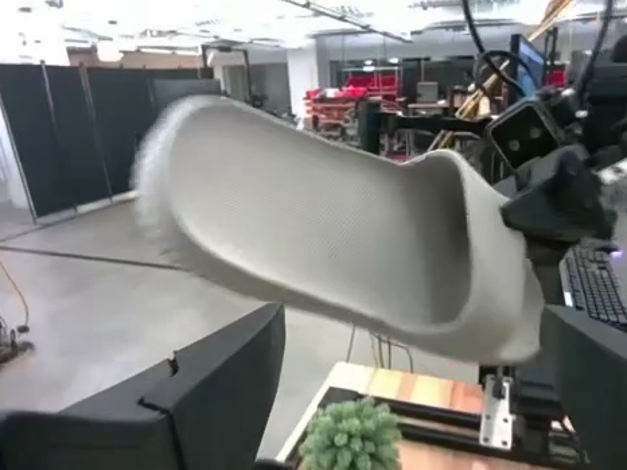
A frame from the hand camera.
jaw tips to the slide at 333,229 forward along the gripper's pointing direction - 12 centimeters
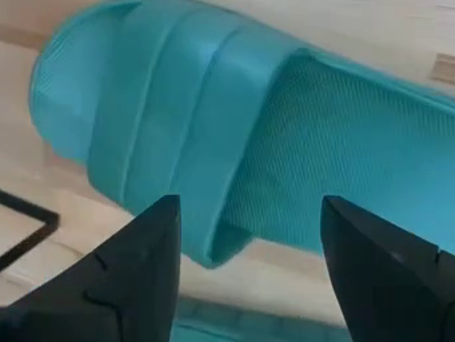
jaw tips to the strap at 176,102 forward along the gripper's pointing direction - 8 centimeters
